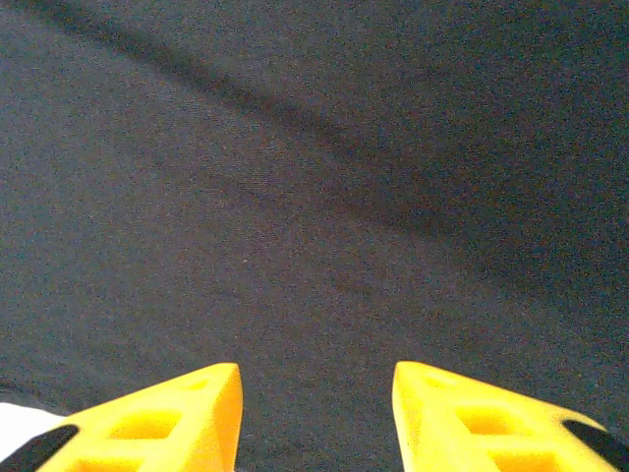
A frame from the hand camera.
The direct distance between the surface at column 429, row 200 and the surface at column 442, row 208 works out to 0.5 cm.
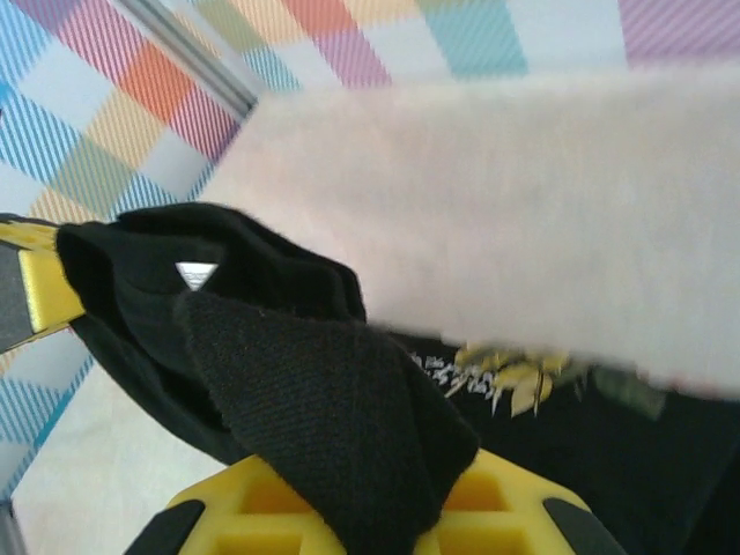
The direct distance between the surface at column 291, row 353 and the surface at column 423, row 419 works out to 2.0 cm.
